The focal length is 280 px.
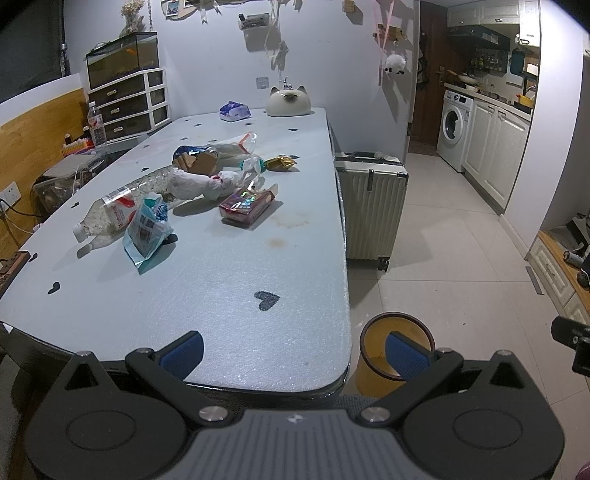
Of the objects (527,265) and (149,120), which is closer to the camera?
(149,120)

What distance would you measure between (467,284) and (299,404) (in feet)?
4.714

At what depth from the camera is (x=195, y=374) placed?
8.87 inches

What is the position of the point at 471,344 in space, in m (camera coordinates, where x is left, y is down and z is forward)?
(-0.802, 0.338, 1.035)

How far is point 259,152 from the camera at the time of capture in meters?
0.635

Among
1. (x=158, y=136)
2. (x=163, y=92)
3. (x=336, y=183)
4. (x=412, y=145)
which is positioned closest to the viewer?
(x=336, y=183)

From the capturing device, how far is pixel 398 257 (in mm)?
1475

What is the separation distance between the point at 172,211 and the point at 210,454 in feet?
1.526

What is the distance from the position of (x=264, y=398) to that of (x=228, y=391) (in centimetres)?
3.2

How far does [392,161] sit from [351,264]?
57.5 cm

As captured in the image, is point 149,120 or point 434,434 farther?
point 149,120

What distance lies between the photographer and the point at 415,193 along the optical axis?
6.667 ft

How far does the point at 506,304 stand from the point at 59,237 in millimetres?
1833

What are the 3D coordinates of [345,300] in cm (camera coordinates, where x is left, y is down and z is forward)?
(-5.4, 3.2, 28.8)

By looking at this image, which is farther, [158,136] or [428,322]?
[428,322]

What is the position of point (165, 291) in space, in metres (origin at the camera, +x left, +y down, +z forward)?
(0.154, 0.026, 0.302)

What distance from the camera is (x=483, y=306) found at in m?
1.178

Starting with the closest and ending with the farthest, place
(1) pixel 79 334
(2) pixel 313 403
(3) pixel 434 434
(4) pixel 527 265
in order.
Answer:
(3) pixel 434 434 → (2) pixel 313 403 → (1) pixel 79 334 → (4) pixel 527 265

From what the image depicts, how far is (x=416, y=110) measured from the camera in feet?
8.801

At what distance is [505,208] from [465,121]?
105.4cm

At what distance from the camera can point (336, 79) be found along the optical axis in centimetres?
98.0

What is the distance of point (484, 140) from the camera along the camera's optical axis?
71.53 inches

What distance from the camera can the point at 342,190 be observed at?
3.693 ft
